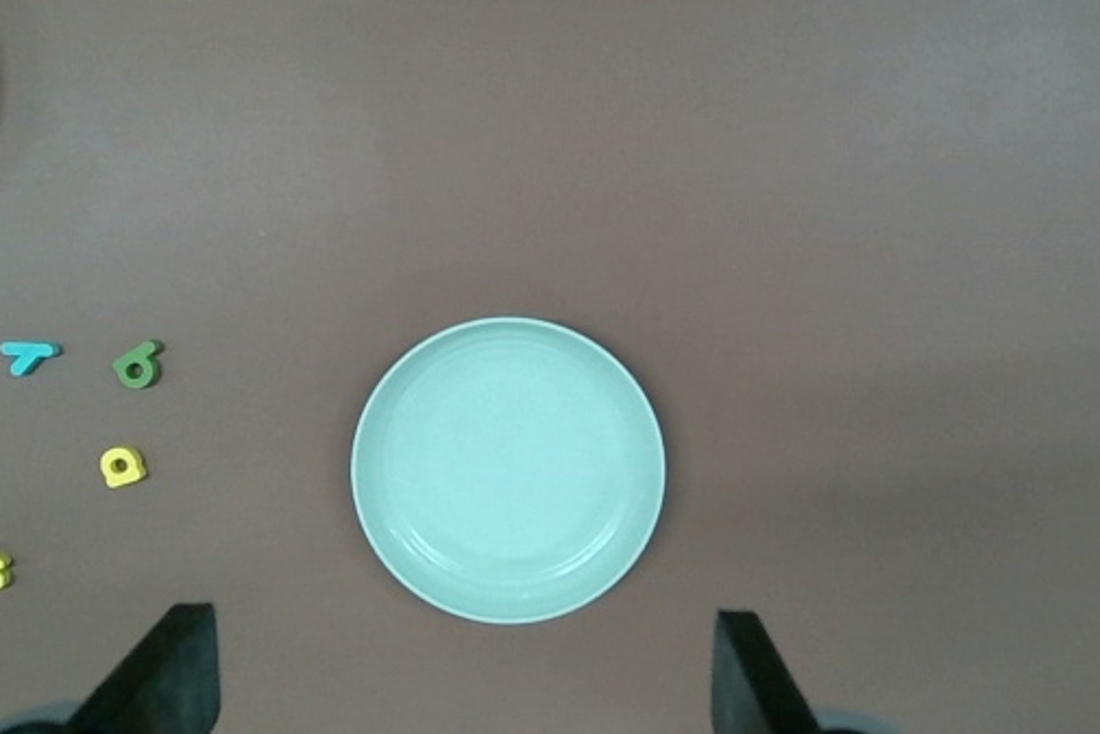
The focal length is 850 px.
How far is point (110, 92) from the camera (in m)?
0.540
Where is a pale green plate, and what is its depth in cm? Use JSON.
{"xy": [510, 443], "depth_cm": 55.1}
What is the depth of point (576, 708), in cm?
57.4
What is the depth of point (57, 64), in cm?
53.9
